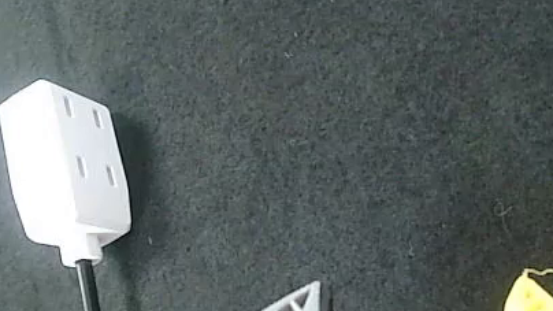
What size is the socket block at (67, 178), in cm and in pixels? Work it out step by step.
True size ≈ 5.7 cm
Endpoints: (46, 81), (85, 260)
Apparent size = sqrt((85 - 46)^2 + (260 - 81)^2) = 183 px
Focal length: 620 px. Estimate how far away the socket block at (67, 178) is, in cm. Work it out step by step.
Distance = focal length * true size / apparent size = 620 * 5.7 / 183 = 19.3 cm
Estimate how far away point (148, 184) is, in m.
0.207
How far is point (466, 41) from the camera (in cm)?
17.2
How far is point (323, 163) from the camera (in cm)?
18.2
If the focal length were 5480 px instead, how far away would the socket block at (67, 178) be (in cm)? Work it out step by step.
Distance = focal length * true size / apparent size = 5480 * 5.7 / 183 = 170.7 cm
